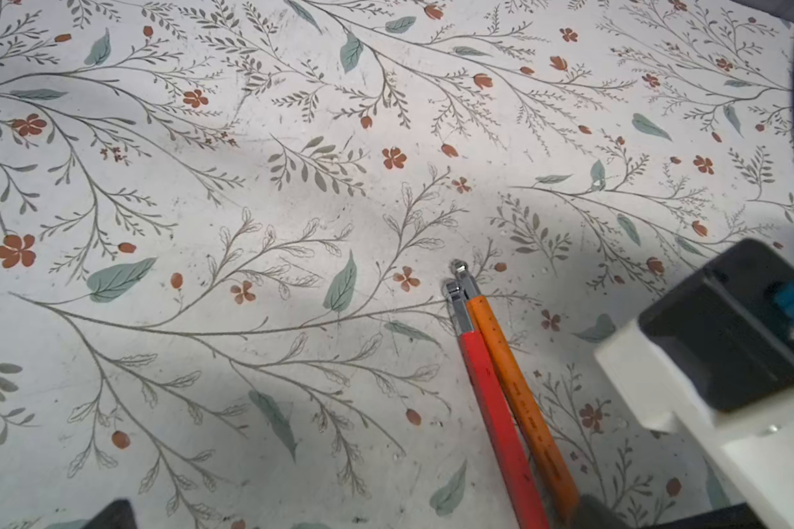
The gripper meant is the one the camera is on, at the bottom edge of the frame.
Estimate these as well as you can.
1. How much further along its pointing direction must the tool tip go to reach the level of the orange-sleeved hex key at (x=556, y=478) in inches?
about 3.0 inches
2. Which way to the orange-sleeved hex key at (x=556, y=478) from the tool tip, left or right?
right
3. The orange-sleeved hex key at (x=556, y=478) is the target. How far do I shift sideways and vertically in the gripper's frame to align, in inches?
right 3.7 inches, down 3.0 inches
